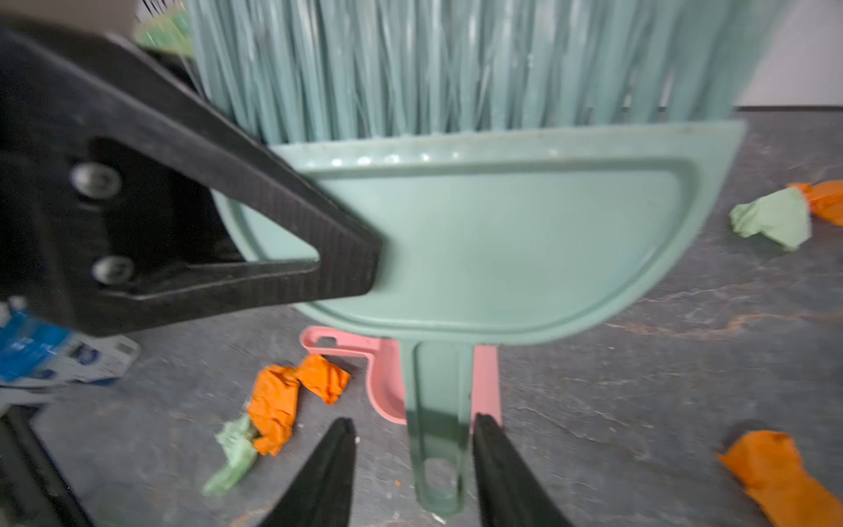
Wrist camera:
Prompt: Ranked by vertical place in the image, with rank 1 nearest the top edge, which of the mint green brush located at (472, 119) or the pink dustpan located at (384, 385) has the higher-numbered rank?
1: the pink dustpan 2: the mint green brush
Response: 1

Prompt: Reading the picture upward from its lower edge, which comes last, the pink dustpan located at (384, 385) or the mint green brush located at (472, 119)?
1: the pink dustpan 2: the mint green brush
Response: 2

